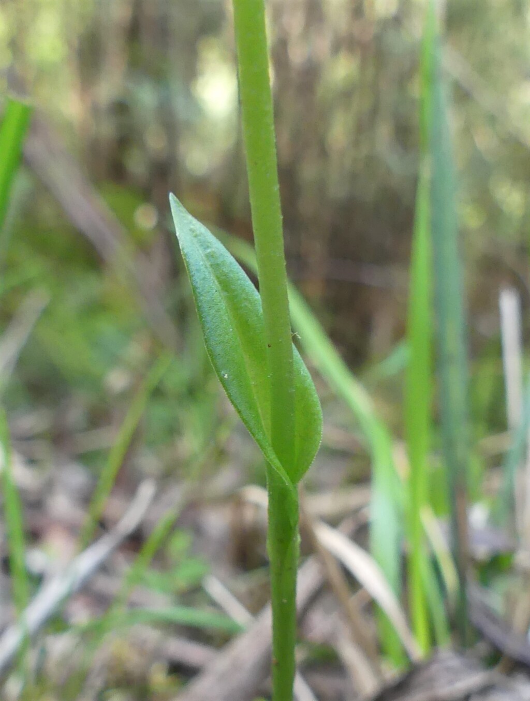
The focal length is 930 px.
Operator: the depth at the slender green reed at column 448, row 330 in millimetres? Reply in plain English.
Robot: As far as I can tell, the slender green reed at column 448, row 330 is 142 millimeters from the camera.
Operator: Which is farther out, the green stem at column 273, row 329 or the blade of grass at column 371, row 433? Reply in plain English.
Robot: In this photo, of the green stem at column 273, row 329 and the blade of grass at column 371, row 433, the more distant one is the blade of grass.
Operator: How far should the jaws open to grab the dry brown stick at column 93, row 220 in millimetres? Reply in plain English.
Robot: The estimated width of the dry brown stick at column 93, row 220 is 11 millimeters.
